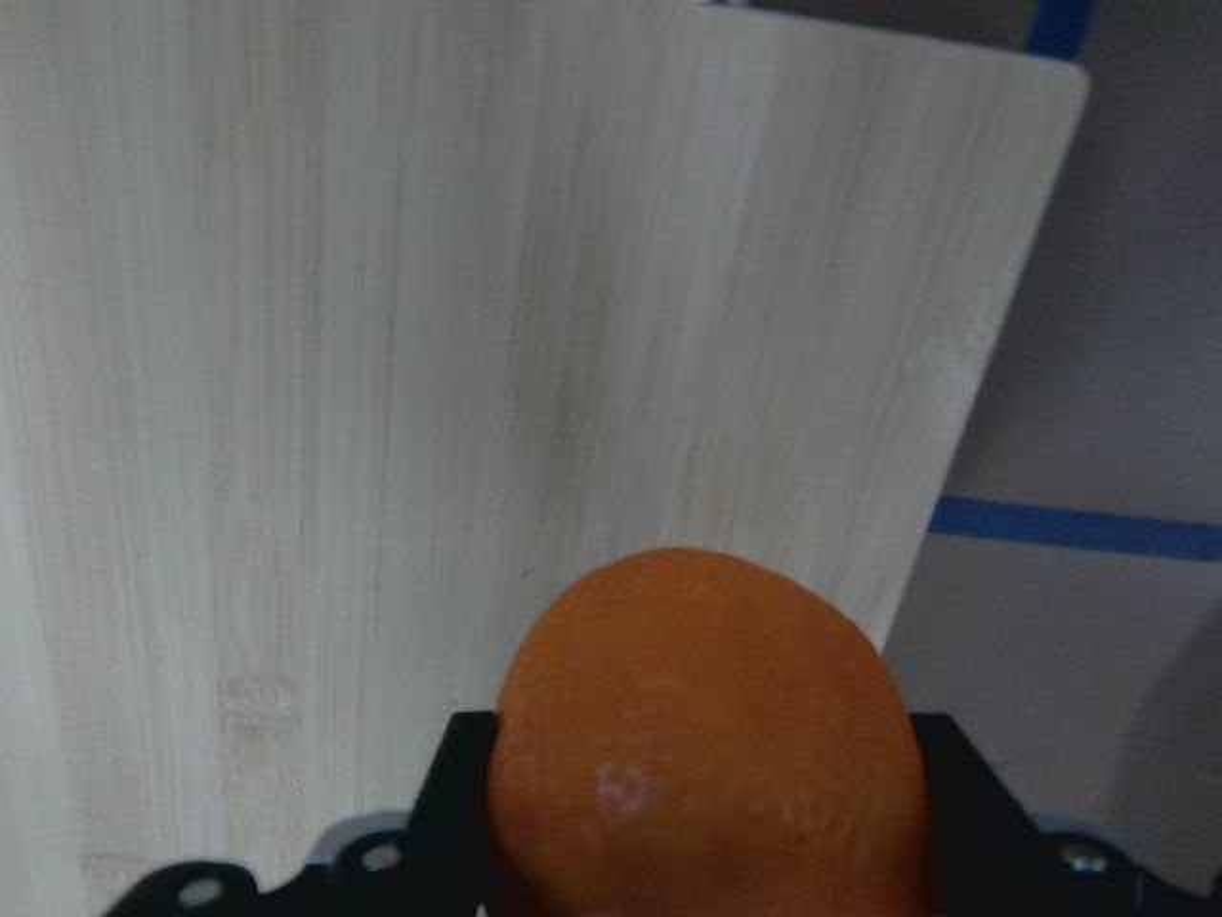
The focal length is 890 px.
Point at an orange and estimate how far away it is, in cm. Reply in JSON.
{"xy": [707, 755], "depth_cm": 12.3}
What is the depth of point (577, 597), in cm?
15.3
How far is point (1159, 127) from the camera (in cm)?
16.2
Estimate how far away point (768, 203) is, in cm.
16.1
